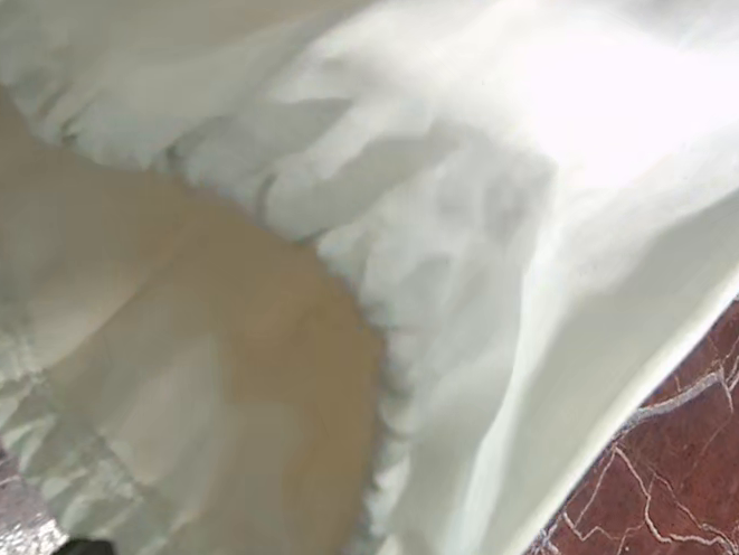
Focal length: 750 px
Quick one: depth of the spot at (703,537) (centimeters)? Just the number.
35.9
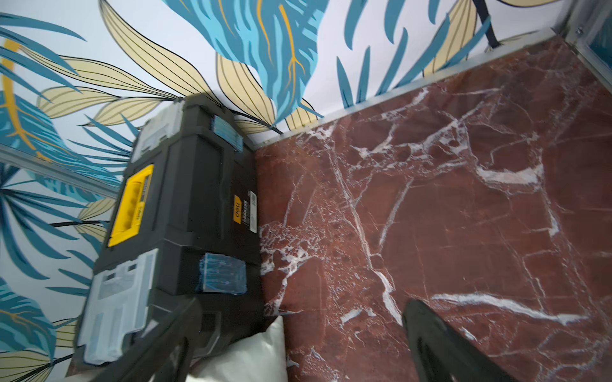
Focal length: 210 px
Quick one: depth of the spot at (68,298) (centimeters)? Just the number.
63.0
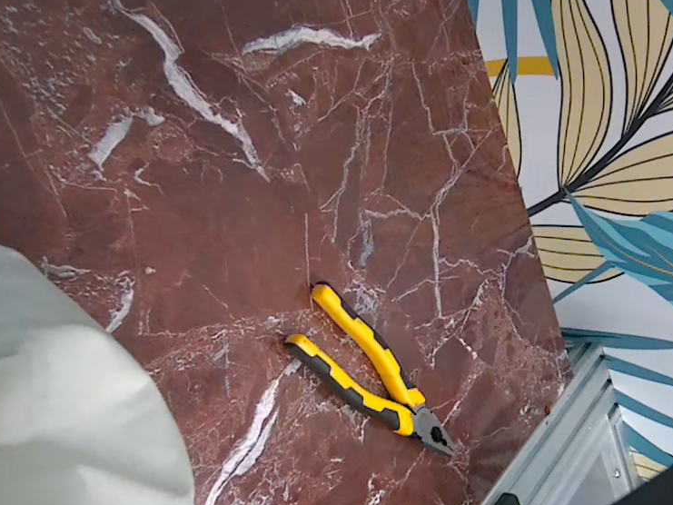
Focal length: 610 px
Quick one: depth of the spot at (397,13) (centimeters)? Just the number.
50.2
